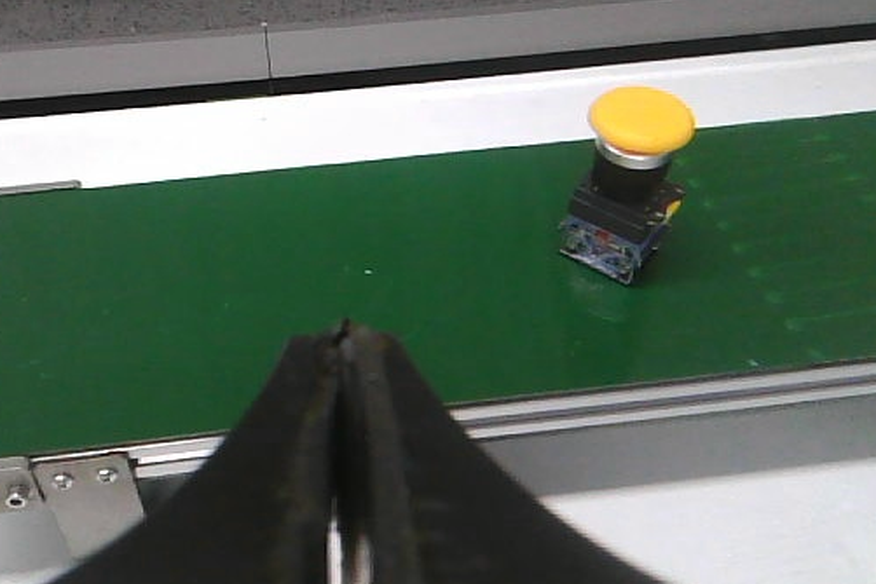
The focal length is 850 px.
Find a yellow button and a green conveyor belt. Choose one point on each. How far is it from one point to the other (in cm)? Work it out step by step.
Yellow button: at (637, 119), depth ≈ 32.7 cm
Green conveyor belt: at (75, 319), depth ≈ 35.6 cm
Difference in the image plane ≈ 23.7 cm
Depth difference = 35.6 − 32.7 = 2.9 cm
Straight-line distance = √(difference in the image plane² + depth difference²) = √(23.7² + 2.9²) = 23.9 cm
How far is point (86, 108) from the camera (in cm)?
59.7
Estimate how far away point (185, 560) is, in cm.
6.6
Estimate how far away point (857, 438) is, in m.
0.375
